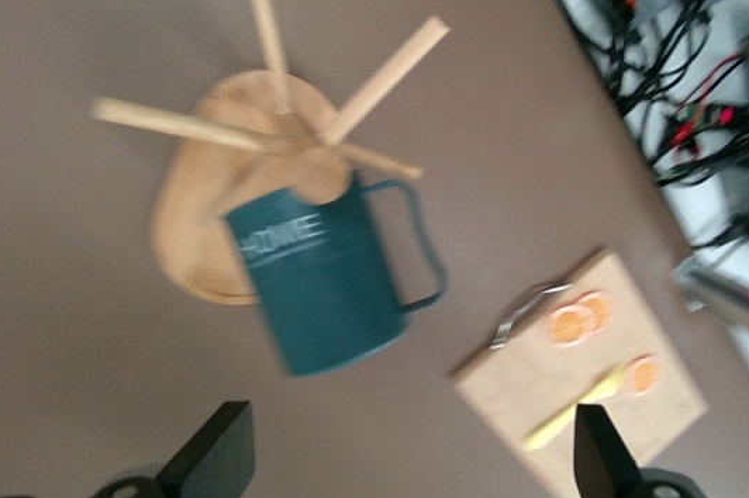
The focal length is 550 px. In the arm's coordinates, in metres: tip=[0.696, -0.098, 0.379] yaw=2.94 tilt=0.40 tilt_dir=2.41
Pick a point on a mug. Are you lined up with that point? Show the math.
Mug: pixel (324, 287)
Where the gripper would land: (340, 285)
Gap right in the picture ~ -0.008 m
Gap up in the picture ~ -0.001 m
Picture right, in the arm's axes = (cos(yaw), sin(yaw)) = (cos(2.94), sin(2.94)) = (-0.980, 0.200)
Picture up, in the arm's axes = (-sin(yaw), cos(yaw)) = (-0.200, -0.980)
Move = gap right * picture right + gap up * picture up = -0.008 * (-0.980, 0.200) + (-0.001) * (-0.200, -0.980) = (0.008, -0.001) m
Target = tip + move = (0.696, -0.098) + (0.008, -0.001) = (0.704, -0.099) m
Length of the move = sqrt(0.008**2 + (-0.001)**2) = 0.008 m
Lined up (within 0.02 m)? 0.008 < 0.02, so yes
